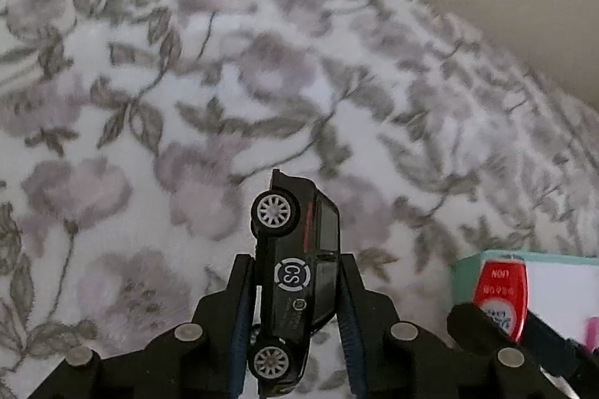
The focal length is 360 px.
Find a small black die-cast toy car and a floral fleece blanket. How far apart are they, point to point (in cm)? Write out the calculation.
Small black die-cast toy car: pixel (295, 281), depth ~ 10.5 cm
Floral fleece blanket: pixel (59, 100), depth ~ 18.9 cm
Gap in the image plane ~ 16.7 cm
Depth gap = 18.9 - 10.5 = 8.4 cm
Total distance = sqrt(gap in the image plane**2 + depth gap**2) = sqrt(16.7**2 + 8.4**2) = 18.7 cm
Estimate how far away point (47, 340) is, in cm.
14.1
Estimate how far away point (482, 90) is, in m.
0.323
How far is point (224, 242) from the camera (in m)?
0.194
